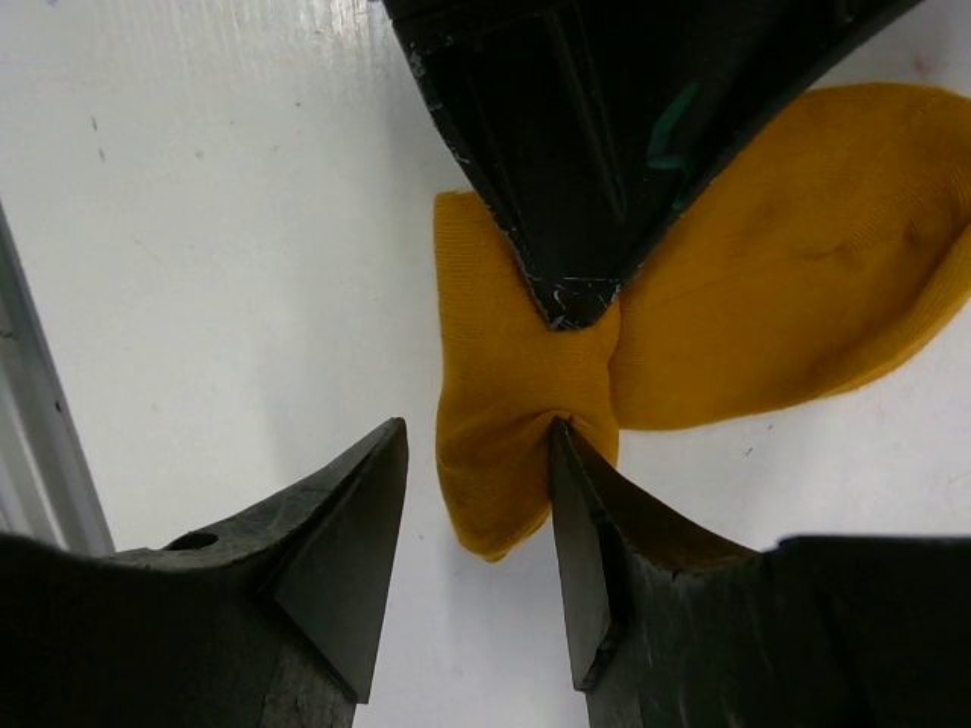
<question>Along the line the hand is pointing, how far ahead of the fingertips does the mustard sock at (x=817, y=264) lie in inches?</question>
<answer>approximately 1.6in</answer>
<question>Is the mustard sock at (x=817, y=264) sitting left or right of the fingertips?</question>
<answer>right</answer>
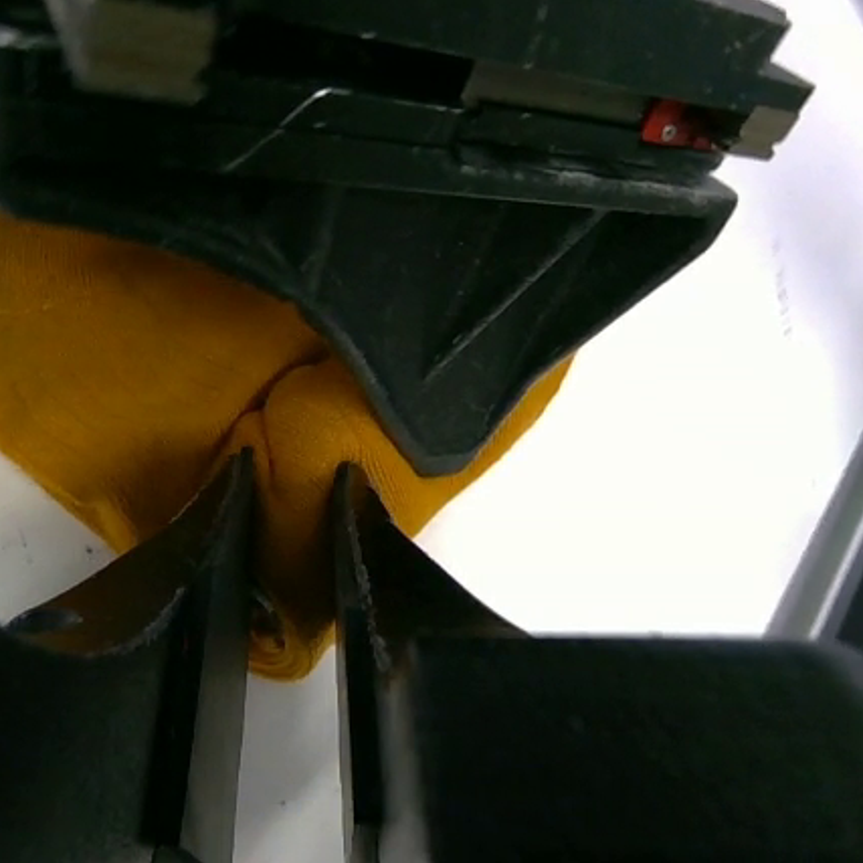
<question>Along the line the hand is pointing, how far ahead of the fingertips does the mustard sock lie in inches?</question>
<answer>approximately 0.6in</answer>
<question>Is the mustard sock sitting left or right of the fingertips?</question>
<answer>left</answer>
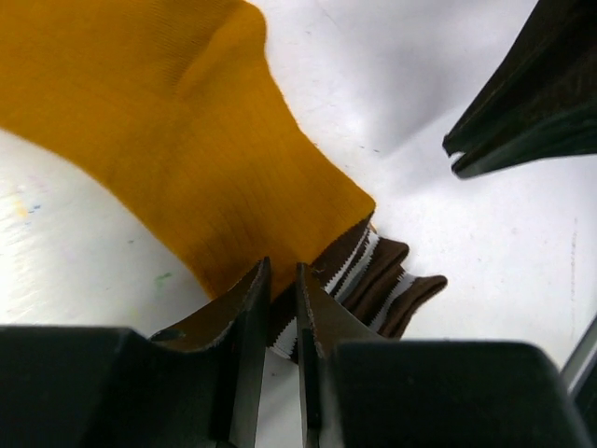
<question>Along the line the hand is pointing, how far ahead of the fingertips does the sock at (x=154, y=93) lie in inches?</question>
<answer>approximately 1.8in</answer>
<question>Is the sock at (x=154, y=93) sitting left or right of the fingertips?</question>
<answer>left</answer>
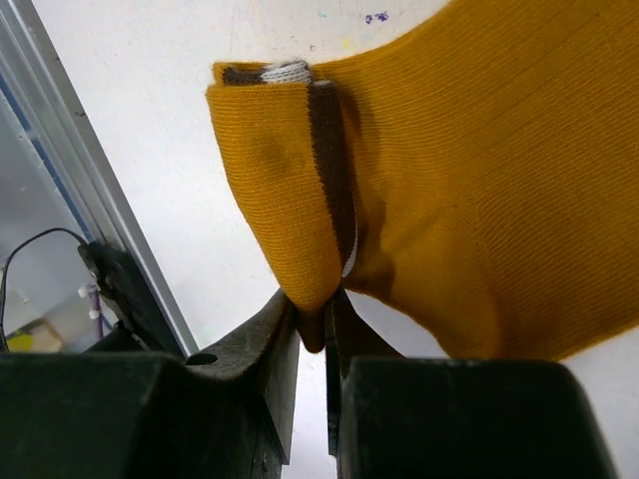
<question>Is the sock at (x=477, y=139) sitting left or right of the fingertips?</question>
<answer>right</answer>
